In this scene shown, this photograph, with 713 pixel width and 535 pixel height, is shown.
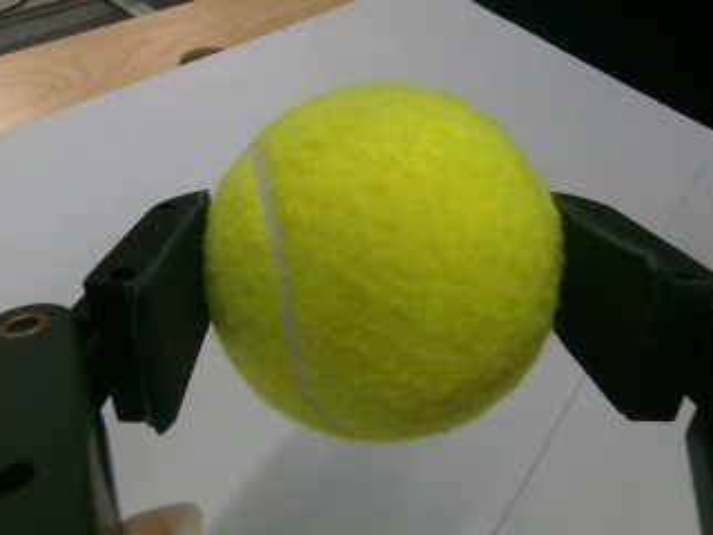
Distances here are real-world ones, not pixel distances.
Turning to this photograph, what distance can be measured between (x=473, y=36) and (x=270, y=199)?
0.418 meters

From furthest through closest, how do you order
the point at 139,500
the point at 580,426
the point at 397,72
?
the point at 397,72, the point at 580,426, the point at 139,500

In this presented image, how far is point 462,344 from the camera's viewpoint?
0.064 m

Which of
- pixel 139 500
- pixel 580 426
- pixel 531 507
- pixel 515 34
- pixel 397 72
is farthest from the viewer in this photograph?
pixel 515 34

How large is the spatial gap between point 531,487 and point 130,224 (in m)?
0.211

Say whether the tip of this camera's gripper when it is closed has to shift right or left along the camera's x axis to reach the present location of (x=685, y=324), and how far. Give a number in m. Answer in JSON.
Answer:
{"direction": "right", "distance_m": 0.049}

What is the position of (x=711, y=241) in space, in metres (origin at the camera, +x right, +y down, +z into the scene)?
(0.224, -0.016, 0.307)

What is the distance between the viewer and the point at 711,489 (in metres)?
0.067

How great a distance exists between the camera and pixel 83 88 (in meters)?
0.318

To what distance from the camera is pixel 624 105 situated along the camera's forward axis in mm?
394

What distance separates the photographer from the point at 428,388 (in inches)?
2.60

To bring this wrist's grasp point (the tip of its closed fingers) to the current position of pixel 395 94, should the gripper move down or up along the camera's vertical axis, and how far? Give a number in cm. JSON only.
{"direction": "up", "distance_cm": 2.1}

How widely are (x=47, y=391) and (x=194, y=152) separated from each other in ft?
0.759

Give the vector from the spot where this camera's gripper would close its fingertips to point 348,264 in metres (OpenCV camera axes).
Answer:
(-0.003, 0.004, -0.047)

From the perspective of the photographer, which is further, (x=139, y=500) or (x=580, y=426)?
(x=580, y=426)

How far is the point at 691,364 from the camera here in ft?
0.254

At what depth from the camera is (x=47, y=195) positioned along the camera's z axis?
23.2cm

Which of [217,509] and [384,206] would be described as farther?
[217,509]

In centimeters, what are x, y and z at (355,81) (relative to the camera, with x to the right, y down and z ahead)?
(-0.1, -13.2, 34.4)

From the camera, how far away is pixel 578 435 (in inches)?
8.25

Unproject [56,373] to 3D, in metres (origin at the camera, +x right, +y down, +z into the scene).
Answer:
(-0.039, 0.014, 0.061)

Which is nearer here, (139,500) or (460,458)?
(139,500)

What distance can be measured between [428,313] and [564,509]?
0.171 meters

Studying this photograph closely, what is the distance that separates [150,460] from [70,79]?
0.276 m

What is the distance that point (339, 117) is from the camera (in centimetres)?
6.7

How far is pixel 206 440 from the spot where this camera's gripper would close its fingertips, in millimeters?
113
